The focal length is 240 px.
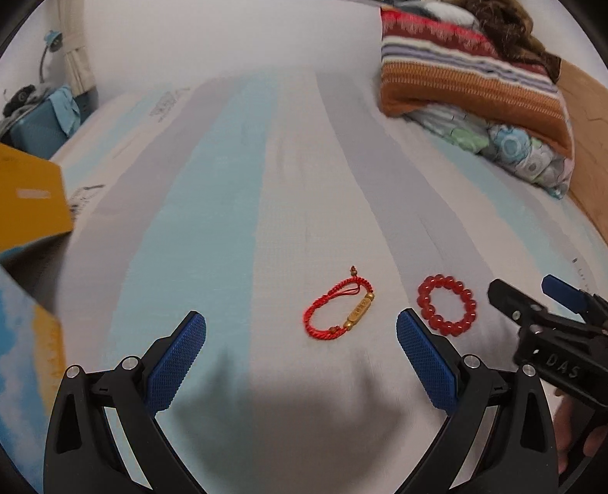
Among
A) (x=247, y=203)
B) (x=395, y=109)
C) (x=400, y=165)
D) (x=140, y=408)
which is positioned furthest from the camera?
(x=395, y=109)

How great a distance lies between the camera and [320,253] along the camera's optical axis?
0.814 ft

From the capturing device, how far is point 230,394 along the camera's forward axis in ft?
0.49

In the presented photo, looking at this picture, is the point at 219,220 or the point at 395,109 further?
the point at 395,109

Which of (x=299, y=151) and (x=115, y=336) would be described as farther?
(x=299, y=151)

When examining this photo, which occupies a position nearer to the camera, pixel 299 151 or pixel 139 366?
pixel 139 366

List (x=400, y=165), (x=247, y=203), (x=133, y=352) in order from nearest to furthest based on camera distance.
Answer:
(x=133, y=352)
(x=247, y=203)
(x=400, y=165)

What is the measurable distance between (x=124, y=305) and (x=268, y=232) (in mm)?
179

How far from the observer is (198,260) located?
0.23m

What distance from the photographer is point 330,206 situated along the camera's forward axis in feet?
1.00

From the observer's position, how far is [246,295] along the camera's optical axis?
0.21 meters

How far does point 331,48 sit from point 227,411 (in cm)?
112.3

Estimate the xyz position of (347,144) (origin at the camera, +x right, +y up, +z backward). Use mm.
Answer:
(89, 207, -447)

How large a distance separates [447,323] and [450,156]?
0.49m

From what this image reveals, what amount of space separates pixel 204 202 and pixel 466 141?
0.71 meters

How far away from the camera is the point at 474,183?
0.41m

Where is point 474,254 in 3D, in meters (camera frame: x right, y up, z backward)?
(0.232, -0.010, -0.262)

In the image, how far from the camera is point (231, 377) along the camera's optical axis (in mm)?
158

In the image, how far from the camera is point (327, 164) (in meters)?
0.38

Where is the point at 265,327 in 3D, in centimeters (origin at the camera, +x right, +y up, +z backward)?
(-3.2, -6.7, -18.8)

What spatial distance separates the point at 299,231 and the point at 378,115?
0.55 m

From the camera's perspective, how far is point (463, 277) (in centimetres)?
23.6

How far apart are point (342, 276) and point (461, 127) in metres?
0.65
